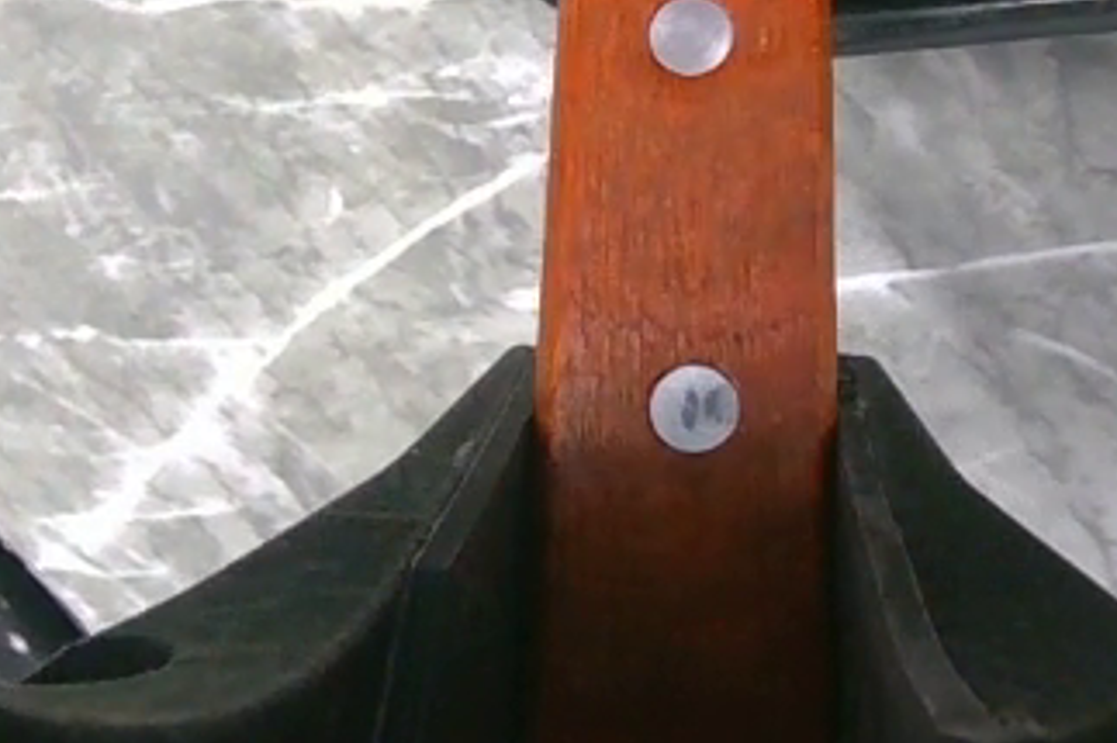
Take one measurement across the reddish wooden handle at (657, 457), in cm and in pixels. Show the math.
Actual size ≈ 2.2 cm
Edges: (548, 457), (828, 457)
Size in the image = 828 - 548 = 280 px
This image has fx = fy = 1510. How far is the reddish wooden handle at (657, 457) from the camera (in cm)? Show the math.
Distance from the camera = focal length × actual size / size in the image = 1510 × 2.2 / 280 = 11.9 cm
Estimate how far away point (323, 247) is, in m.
0.228
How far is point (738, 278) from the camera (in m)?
0.119
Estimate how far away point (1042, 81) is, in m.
0.210
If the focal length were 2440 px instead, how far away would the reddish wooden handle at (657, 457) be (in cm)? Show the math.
Distance from the camera = focal length × actual size / size in the image = 2440 × 2.2 / 280 = 19.2 cm
